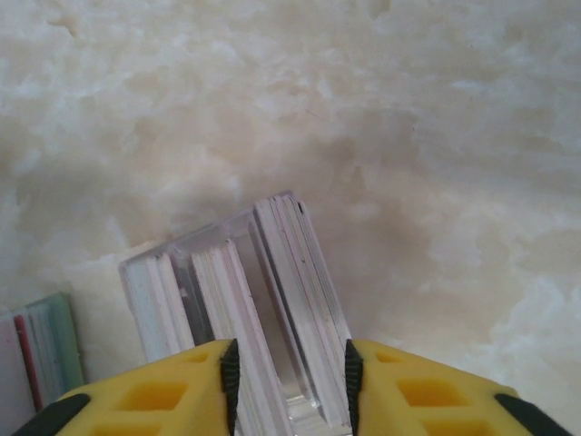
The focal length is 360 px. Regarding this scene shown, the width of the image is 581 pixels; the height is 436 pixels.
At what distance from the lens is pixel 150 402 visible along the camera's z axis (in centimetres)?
7.1

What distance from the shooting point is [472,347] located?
0.190 metres

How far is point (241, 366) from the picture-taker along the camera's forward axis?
14.2cm

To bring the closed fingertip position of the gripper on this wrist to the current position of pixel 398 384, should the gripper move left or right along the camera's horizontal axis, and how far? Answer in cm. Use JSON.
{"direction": "right", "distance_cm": 2.0}

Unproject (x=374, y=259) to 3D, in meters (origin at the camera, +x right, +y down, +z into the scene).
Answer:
(0.048, 0.021, 0.204)

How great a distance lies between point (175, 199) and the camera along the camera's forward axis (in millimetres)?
229

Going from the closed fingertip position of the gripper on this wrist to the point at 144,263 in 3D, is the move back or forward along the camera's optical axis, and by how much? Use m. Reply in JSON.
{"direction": "forward", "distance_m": 0.072}

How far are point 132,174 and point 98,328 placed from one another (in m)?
0.102

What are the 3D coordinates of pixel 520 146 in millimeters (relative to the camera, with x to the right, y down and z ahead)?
(128, -42, 197)

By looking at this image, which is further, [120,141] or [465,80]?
[120,141]

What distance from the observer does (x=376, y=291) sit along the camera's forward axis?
20.2cm

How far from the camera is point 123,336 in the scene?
22.5 centimetres

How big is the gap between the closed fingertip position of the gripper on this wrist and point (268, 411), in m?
0.059

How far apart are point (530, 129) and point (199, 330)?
0.671 feet

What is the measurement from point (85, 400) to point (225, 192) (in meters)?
0.169

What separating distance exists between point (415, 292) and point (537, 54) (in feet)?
0.496

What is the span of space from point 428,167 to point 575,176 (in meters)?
0.076

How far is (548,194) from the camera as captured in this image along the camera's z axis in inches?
7.54

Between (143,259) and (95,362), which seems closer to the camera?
(143,259)

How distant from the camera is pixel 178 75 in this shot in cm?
23.9

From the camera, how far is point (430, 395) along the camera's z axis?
7.1 centimetres

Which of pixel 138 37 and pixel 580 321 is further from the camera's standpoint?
pixel 138 37

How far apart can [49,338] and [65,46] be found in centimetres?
20.4

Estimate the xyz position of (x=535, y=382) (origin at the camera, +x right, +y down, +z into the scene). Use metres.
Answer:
(0.127, 0.083, 0.183)

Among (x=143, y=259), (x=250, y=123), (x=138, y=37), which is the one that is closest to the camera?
(x=143, y=259)

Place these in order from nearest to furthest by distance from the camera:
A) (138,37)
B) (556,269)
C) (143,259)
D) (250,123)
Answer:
(143,259) → (556,269) → (250,123) → (138,37)

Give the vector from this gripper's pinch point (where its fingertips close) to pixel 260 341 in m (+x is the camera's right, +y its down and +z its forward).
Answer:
(-0.013, 0.012, 0.048)
